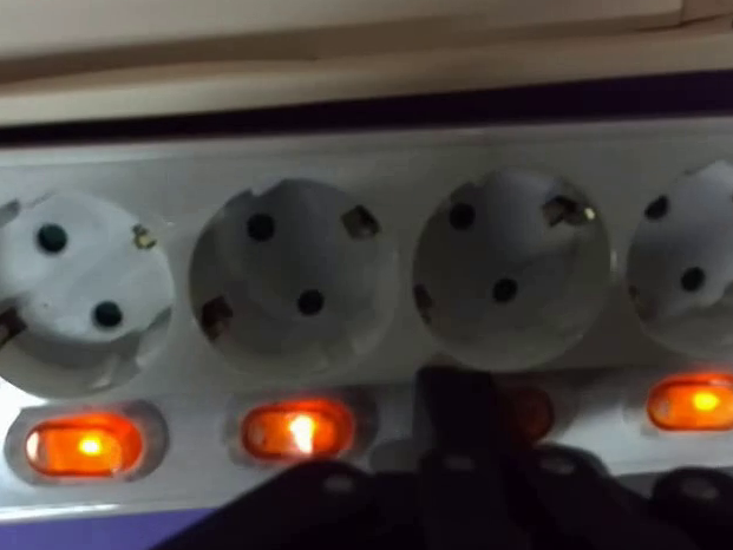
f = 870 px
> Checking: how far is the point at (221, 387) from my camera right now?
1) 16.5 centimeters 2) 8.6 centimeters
1
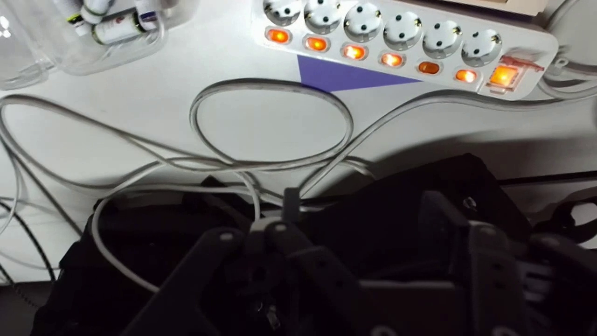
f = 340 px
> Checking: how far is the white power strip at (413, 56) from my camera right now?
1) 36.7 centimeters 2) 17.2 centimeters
1
